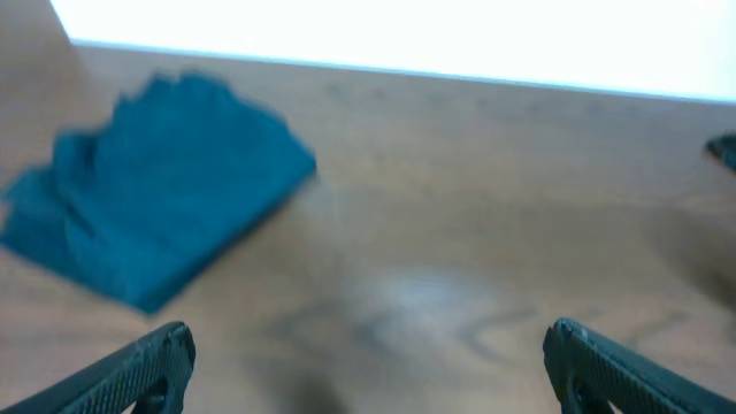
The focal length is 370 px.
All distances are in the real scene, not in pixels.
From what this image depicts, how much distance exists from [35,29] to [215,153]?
52.5cm

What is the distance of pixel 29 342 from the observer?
0.36m

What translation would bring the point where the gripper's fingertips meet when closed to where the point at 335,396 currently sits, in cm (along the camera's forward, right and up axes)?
(26.4, -3.4, -14.9)

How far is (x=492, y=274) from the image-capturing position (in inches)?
18.48

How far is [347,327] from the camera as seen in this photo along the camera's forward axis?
406 mm

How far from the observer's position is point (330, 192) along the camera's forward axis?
53.1 centimetres

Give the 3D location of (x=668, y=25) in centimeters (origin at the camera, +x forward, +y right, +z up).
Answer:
(71.3, 57.3, 35.0)

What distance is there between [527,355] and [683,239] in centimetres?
34.0

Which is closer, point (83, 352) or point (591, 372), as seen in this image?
point (591, 372)

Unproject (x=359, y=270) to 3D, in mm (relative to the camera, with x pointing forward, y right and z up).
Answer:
(453, -14, -77)

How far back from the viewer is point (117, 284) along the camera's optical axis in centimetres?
35.1

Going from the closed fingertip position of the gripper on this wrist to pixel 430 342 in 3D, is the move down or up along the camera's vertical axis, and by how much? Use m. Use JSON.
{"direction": "down", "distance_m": 0.112}

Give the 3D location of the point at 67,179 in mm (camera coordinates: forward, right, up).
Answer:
(396, -326, 29)

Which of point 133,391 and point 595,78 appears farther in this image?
point 595,78

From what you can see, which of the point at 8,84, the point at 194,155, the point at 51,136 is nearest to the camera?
the point at 194,155

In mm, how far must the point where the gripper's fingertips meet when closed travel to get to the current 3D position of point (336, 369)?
310

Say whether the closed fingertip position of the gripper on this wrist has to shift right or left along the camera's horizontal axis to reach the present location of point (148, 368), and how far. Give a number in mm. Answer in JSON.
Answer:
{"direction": "left", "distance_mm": 45}

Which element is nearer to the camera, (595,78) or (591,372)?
(591,372)

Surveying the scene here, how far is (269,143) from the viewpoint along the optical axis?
0.47m

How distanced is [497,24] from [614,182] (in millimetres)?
357

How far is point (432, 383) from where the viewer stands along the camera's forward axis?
1.235ft

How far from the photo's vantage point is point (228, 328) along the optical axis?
39.0 cm

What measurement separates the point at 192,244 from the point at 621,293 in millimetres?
511

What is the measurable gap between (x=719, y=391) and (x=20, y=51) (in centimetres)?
111.9

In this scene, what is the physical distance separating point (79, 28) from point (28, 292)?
0.57 metres

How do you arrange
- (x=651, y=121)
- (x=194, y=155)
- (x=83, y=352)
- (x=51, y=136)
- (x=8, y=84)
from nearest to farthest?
(x=83, y=352), (x=194, y=155), (x=51, y=136), (x=8, y=84), (x=651, y=121)

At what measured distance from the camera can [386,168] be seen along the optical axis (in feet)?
1.89
